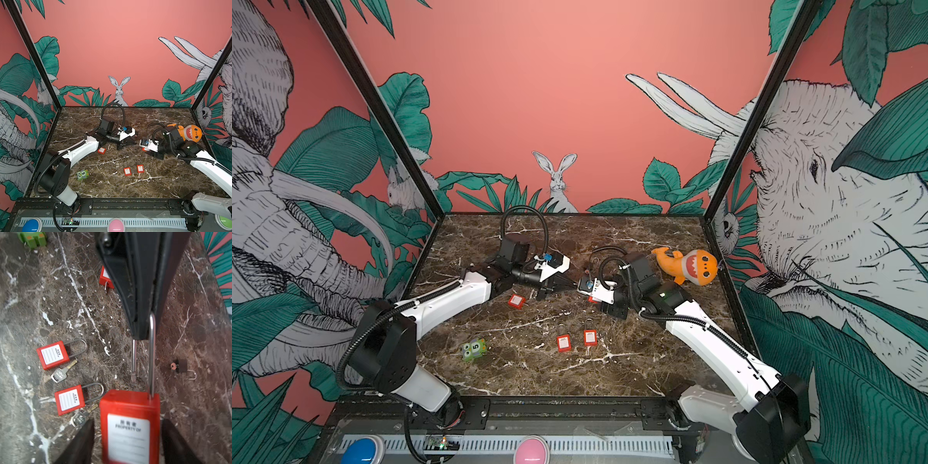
- range the loose silver key @ column 60, row 373 to the red padlock @ column 130, row 423 (metres): 0.220
- the red padlock @ column 130, row 423 distance to camera (metres): 0.078
- nearest to cam (point column 191, row 283|point column 82, row 394): point column 82, row 394
- the loose silver key @ column 60, row 373/point column 212, row 426 farther from lens: point column 212, row 426
- point column 135, row 388 z-depth (metres): 0.294
- point column 14, row 259 distance to camera (metres): 0.296
